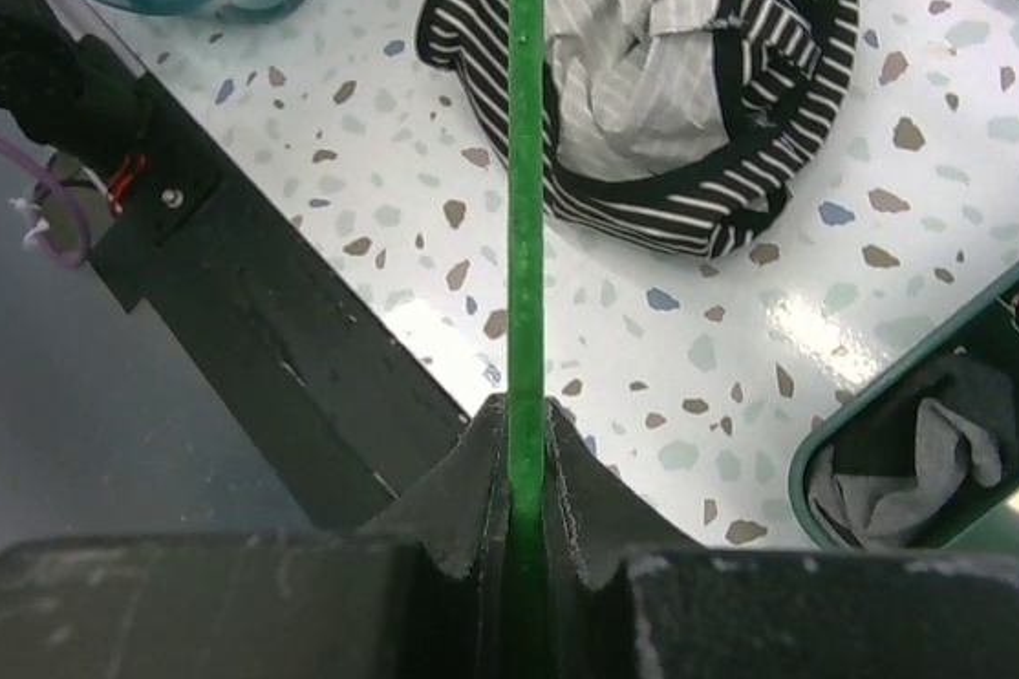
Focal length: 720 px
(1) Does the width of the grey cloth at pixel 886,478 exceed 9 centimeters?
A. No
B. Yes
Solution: A
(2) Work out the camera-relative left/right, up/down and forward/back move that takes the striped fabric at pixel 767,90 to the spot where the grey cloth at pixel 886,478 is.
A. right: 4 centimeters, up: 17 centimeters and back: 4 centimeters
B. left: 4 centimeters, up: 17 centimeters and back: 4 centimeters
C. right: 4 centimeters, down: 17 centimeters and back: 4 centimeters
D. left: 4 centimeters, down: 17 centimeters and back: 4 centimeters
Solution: C
